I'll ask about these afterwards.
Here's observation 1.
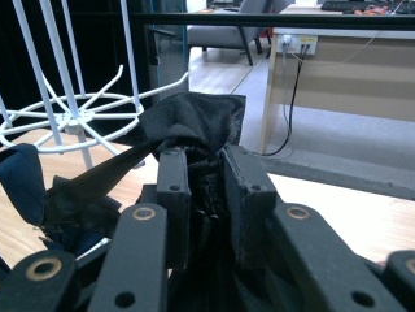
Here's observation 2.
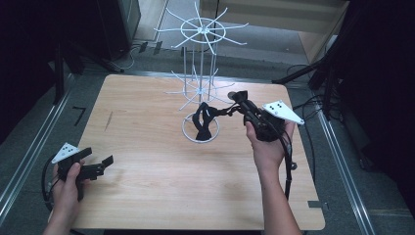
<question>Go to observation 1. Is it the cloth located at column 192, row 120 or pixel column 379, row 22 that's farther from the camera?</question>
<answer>pixel column 379, row 22</answer>
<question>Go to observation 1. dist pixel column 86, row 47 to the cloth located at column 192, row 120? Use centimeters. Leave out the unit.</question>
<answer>141</answer>
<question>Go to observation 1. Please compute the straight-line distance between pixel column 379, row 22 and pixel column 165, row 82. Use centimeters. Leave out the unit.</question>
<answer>115</answer>
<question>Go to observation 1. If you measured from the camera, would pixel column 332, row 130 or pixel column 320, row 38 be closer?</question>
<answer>pixel column 320, row 38</answer>
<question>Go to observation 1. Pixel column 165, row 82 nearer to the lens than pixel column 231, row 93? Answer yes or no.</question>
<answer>Yes</answer>
